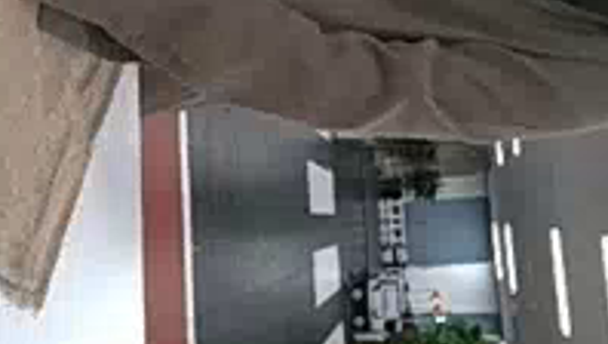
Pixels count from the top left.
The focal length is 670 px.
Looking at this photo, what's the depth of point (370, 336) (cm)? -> 939.2
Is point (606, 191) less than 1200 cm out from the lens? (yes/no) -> Yes
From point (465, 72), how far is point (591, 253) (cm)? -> 692.8
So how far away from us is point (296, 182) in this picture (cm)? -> 618.2
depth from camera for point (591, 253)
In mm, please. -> 6907
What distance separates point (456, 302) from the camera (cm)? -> 1064.6
